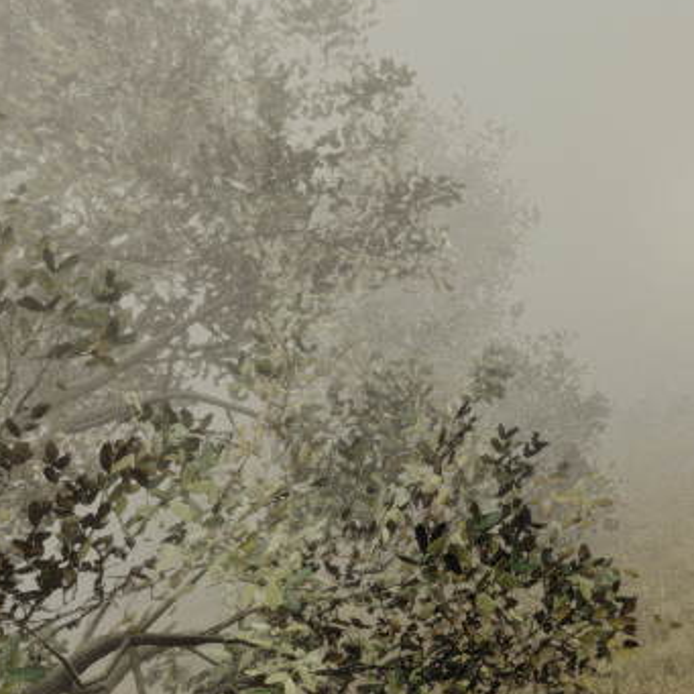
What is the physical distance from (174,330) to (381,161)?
3609mm

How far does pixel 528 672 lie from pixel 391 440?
2.53 m

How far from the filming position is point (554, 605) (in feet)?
18.8

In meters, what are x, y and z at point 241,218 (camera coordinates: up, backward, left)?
(1.61, -8.22, 1.24)

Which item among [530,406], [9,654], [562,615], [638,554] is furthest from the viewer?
[530,406]

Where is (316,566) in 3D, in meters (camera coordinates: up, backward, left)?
(-1.82, -5.67, 0.20)

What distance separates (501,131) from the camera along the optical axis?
2075cm

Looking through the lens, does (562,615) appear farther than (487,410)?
No

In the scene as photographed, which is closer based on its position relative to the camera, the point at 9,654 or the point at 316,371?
the point at 9,654

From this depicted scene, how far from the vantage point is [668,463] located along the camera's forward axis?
30630 millimetres

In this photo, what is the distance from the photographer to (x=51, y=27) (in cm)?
1047

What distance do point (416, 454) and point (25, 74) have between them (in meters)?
7.61

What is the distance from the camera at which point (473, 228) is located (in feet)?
67.4

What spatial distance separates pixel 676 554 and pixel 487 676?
38.2 ft

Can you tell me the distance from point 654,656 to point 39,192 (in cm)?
1143

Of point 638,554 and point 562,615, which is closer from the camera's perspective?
point 562,615

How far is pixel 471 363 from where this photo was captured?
2598cm

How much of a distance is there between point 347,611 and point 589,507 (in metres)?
16.8

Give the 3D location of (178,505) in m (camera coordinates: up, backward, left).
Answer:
(-1.01, -4.46, 1.04)

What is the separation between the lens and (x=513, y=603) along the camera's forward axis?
5640 millimetres

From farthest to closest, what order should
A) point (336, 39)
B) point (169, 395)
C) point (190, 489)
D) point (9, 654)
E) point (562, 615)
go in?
point (336, 39)
point (169, 395)
point (562, 615)
point (190, 489)
point (9, 654)

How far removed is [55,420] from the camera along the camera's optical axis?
812 cm

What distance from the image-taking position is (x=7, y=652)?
2.72 m
